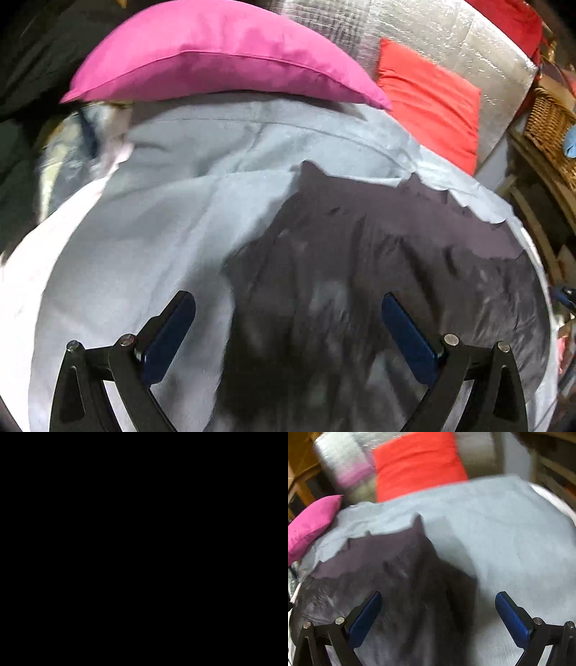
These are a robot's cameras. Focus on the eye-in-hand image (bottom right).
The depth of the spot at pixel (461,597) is 16.3 cm.
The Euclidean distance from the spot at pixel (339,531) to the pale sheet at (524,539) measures 51.2 cm.
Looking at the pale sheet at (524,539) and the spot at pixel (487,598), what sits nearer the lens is the spot at pixel (487,598).
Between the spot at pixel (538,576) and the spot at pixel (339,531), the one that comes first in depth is the spot at pixel (538,576).
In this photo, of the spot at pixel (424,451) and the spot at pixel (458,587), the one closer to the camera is the spot at pixel (458,587).
